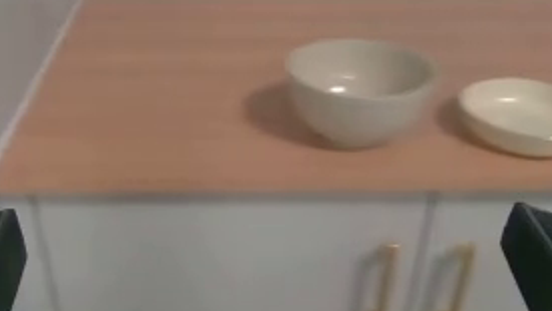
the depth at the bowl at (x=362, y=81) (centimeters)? It's about 68.1 centimeters away.
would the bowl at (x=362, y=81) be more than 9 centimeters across Yep
